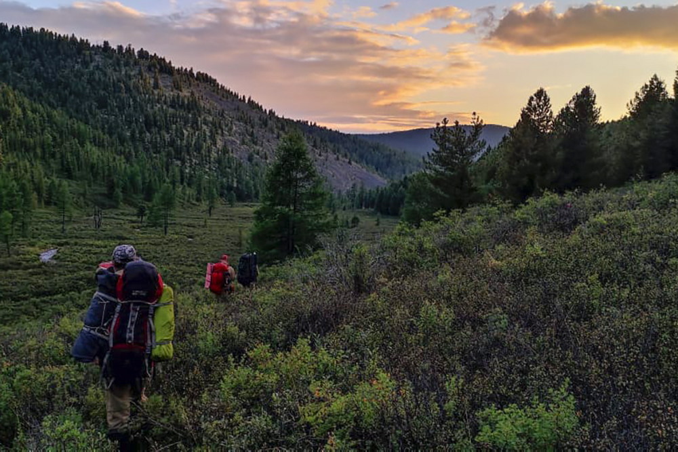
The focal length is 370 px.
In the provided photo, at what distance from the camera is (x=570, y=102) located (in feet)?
75.2

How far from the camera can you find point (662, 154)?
23.9 metres

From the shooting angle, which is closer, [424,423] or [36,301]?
[424,423]

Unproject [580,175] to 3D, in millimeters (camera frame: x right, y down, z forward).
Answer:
(14669, -3054, 22703)

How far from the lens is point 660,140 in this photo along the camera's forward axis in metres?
24.0

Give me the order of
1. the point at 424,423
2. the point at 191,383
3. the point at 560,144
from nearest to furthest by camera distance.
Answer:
the point at 424,423 < the point at 191,383 < the point at 560,144

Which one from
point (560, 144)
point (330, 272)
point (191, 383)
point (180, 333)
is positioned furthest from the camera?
point (560, 144)

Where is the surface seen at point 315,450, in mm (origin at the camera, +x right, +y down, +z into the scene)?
(-202, 1940, 3225)

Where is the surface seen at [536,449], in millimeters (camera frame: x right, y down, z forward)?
(1424, 1612, 2688)

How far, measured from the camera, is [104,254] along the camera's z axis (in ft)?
156

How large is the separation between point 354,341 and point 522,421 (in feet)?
8.21

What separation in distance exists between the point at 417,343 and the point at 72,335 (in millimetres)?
6417

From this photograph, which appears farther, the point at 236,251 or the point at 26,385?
the point at 236,251

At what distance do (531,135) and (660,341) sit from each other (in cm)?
2370

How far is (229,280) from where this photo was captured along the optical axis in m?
10.4

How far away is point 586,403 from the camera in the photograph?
308 centimetres

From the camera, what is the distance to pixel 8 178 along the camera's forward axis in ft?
194

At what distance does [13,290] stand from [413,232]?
121ft

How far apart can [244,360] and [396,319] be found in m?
2.19

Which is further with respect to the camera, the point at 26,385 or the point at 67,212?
the point at 67,212

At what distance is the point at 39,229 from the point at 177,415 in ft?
244

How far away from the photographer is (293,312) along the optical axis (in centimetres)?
625

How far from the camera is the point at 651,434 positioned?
8.22 ft
